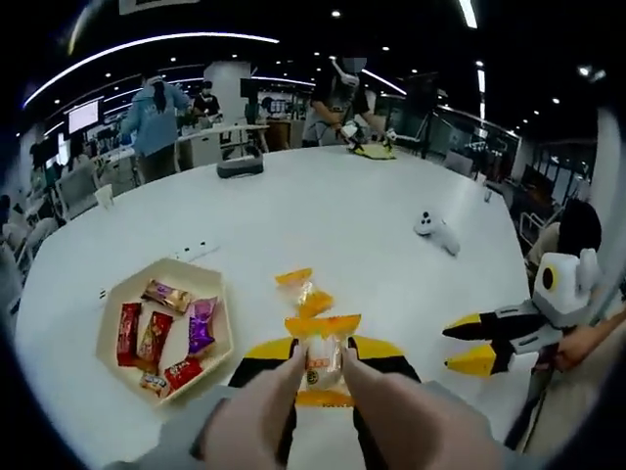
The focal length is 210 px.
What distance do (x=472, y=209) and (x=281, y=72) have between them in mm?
5893

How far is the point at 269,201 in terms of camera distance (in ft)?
1.646

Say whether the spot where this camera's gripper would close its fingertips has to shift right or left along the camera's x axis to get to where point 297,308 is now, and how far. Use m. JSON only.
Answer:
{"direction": "left", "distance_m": 0.024}

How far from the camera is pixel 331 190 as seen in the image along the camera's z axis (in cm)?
59.4

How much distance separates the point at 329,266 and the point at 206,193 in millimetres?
432

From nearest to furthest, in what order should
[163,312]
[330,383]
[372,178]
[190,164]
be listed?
[330,383]
[163,312]
[372,178]
[190,164]

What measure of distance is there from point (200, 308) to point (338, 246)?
0.253 m

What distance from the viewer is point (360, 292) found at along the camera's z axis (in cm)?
28.8

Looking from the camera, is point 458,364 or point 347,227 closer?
point 458,364

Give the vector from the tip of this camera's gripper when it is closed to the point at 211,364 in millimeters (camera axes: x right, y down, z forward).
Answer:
(-100, 67, 28)

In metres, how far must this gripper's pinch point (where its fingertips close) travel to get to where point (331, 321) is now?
0.017

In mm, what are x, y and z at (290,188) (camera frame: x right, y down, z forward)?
(-85, -154, 582)

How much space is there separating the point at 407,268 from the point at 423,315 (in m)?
0.101

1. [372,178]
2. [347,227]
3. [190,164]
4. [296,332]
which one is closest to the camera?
[296,332]

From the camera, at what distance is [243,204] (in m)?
0.480

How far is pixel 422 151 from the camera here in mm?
1610

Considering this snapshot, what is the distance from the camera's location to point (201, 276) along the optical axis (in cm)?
24.9

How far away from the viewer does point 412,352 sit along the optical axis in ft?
0.684

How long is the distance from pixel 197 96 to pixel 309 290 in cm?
414.8

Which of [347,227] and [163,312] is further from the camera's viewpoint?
[347,227]

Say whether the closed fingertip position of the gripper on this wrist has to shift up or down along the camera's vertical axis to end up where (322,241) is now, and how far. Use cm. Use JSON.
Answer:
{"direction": "up", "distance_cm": 5.1}

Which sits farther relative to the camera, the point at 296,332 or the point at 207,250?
the point at 207,250

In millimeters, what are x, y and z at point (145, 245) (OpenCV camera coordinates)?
(-359, 7, 315)

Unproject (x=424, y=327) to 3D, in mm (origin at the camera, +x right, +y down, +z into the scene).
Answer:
(145, 117, 240)

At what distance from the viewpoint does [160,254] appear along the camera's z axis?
0.303 metres

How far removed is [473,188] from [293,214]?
3.779 ft

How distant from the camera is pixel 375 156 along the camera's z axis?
109.4 centimetres
